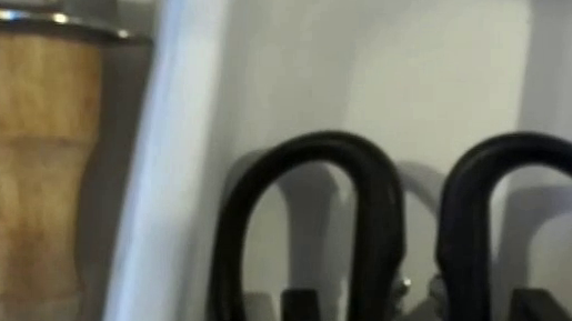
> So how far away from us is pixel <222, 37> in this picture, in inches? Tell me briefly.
In camera coordinates, pixel <222, 37> has a depth of 6 in.
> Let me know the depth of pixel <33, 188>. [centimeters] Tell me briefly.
Seen from the camera, pixel <33, 188> lies at a depth of 15 cm.
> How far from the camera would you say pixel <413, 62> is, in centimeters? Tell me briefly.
The camera sees pixel <413, 62> at a depth of 19 cm.
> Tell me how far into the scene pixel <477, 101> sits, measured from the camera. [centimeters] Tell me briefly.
The camera sees pixel <477, 101> at a depth of 19 cm.
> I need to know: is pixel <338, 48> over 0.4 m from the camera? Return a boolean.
false
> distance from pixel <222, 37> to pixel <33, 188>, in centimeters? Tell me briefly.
Between pixel <222, 37> and pixel <33, 188>, the distance is 4 cm.
